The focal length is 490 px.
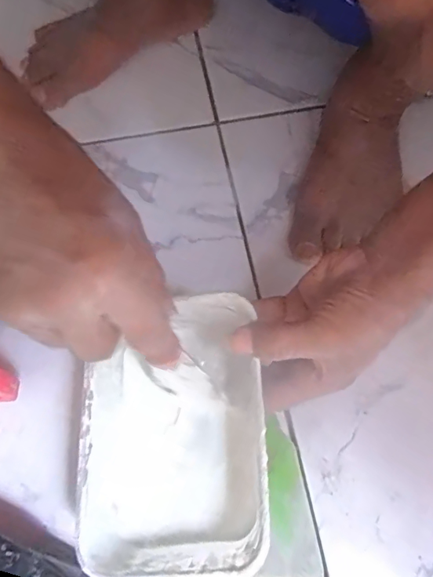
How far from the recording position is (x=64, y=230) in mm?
205

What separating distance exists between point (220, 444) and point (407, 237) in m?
0.190

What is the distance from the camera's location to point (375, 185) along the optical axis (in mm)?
460

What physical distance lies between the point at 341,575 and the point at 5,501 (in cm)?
26.8

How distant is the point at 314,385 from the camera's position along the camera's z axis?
1.079 ft

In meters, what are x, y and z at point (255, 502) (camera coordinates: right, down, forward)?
(0.026, 0.144, 0.327)

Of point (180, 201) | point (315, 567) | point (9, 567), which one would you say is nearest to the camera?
point (9, 567)

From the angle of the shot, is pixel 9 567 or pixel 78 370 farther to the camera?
pixel 78 370

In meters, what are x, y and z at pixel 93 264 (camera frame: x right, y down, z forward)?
(-0.052, -0.010, 0.206)

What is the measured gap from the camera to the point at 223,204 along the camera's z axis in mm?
487

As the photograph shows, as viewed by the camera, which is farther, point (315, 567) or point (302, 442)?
point (302, 442)

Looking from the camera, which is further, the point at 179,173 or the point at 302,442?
the point at 179,173

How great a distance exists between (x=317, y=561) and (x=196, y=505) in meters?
0.113

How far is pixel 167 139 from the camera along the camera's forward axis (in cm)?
51.2

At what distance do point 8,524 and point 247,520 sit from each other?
19.0cm

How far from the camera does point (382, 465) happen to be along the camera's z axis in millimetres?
398

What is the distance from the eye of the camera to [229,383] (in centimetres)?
35.3

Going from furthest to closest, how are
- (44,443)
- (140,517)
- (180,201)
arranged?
(180,201)
(44,443)
(140,517)

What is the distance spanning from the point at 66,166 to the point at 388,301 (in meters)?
0.197

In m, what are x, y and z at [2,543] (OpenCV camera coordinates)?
(-0.133, 0.159, 0.304)

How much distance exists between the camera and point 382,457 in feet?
1.314

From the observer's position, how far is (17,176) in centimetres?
20.5

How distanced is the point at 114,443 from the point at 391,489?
8.87 inches
